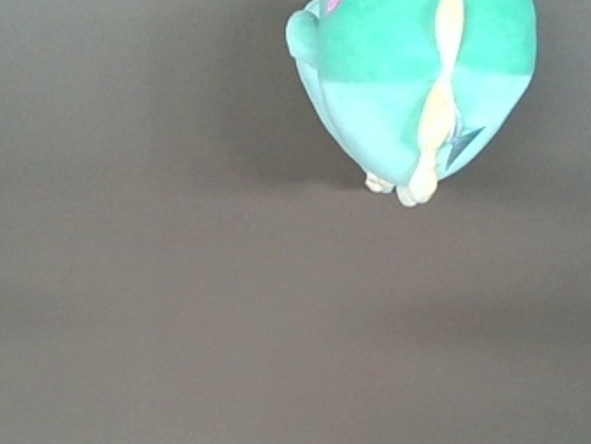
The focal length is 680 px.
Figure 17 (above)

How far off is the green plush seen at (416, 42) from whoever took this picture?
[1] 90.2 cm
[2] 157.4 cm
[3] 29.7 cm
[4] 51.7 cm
[3] 29.7 cm
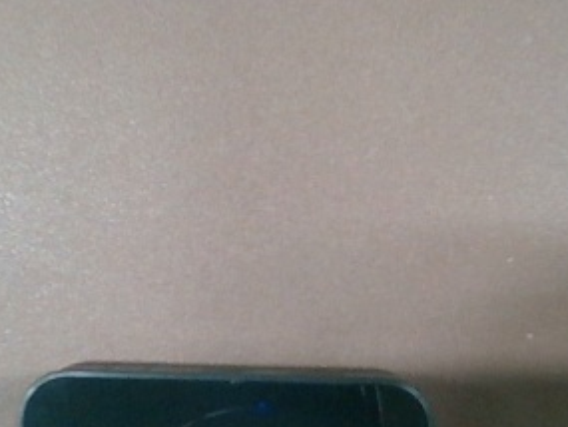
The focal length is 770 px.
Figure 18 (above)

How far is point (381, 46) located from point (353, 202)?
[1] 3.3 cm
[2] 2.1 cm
[1] 3.3 cm
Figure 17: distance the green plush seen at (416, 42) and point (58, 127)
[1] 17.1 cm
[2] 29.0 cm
[2] 29.0 cm
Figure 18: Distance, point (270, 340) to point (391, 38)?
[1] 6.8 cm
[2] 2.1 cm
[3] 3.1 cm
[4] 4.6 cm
[1] 6.8 cm
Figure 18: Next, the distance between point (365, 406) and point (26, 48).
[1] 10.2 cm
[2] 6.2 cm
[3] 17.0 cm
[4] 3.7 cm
[1] 10.2 cm
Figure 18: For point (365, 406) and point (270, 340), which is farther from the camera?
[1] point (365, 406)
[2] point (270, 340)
[2] point (270, 340)
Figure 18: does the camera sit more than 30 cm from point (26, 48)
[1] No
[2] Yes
[1] No
